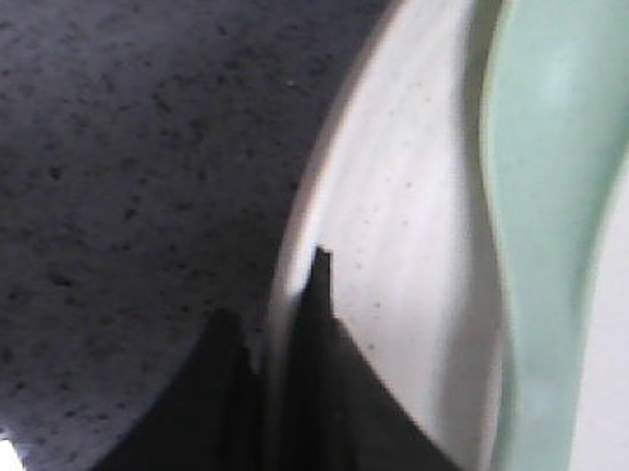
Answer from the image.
### point x=148, y=368 vs point x=409, y=66, which is further away
point x=148, y=368

### How do point x=64, y=189 and point x=284, y=193 compare, which is closer to the camera?
point x=64, y=189

### Depth to point x=232, y=26, please. Use cm.
about 22.0 cm

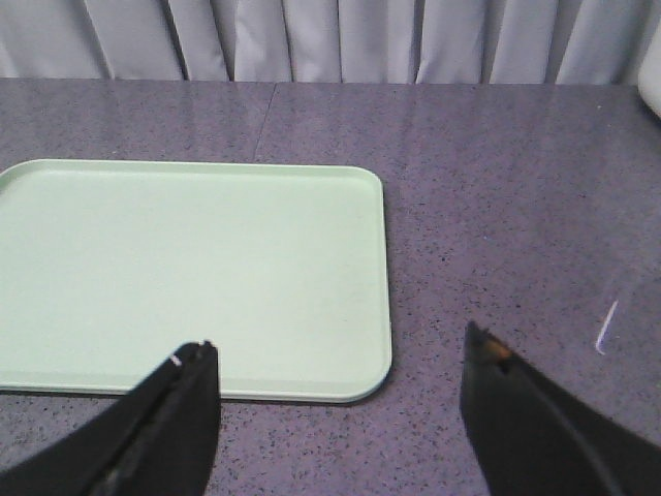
### point x=223, y=32 vs point x=106, y=458, which is further away
point x=223, y=32

### How do point x=114, y=45 and point x=63, y=351 compare, which is closer to the camera?
point x=63, y=351

### Depth to point x=657, y=123, please. Use cm.
about 59.6 cm

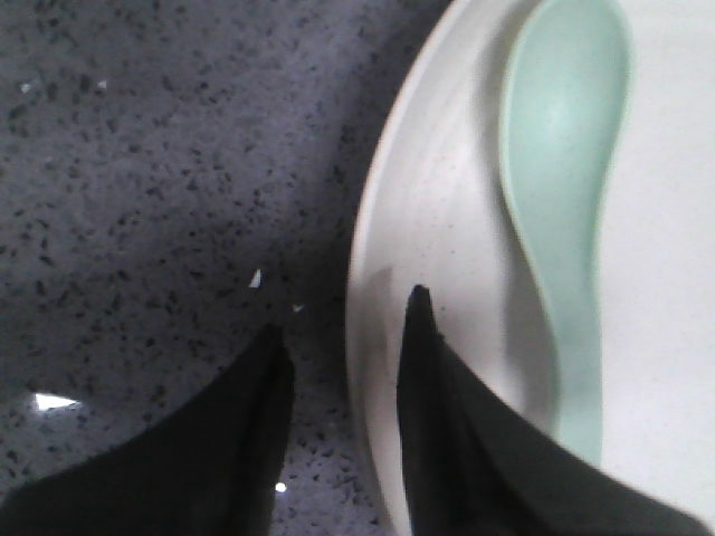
### point x=437, y=401 vs point x=426, y=216, which is further away
point x=426, y=216

### Depth to point x=326, y=125, please. Use cm.
about 14.0 cm

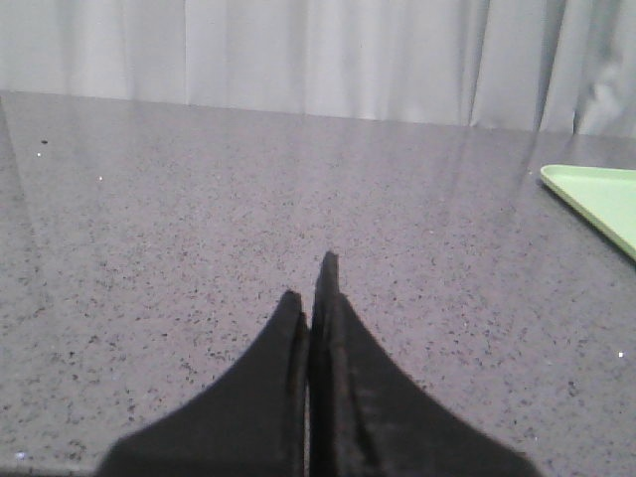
### point x=533, y=341 vs point x=610, y=62, which is further away
point x=610, y=62

### Depth to point x=232, y=352, please. Use cm.
about 24.2 cm

